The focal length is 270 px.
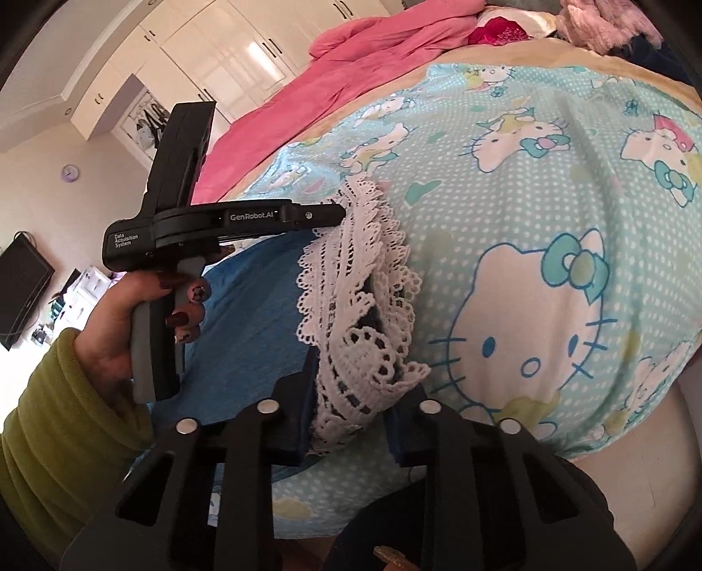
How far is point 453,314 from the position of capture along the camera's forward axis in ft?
0.370

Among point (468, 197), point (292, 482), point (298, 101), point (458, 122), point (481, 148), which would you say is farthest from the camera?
point (298, 101)

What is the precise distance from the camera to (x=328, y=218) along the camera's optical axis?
0.574 ft

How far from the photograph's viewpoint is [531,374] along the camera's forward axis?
86mm

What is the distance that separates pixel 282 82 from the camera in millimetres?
2007

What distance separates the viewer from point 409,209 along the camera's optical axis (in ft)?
0.558

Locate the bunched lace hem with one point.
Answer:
(351, 264)

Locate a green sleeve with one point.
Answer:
[57,417]

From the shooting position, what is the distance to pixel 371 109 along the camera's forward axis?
0.408 m

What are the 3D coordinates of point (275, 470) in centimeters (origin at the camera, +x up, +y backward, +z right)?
(-9.7, -11.7, -3.9)

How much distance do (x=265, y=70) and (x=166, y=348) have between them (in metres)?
2.842

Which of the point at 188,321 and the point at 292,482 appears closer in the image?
the point at 292,482

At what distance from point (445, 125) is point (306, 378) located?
272mm

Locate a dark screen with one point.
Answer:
(22, 286)

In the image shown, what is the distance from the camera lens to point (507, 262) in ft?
0.356

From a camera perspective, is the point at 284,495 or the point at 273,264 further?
the point at 273,264

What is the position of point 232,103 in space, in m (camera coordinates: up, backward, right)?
(1.851, -2.038, -1.154)

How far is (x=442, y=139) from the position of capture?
215mm

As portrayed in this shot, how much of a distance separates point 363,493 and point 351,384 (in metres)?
0.077

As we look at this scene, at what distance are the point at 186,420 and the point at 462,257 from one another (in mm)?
133

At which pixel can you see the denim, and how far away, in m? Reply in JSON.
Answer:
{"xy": [255, 308], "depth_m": 0.191}
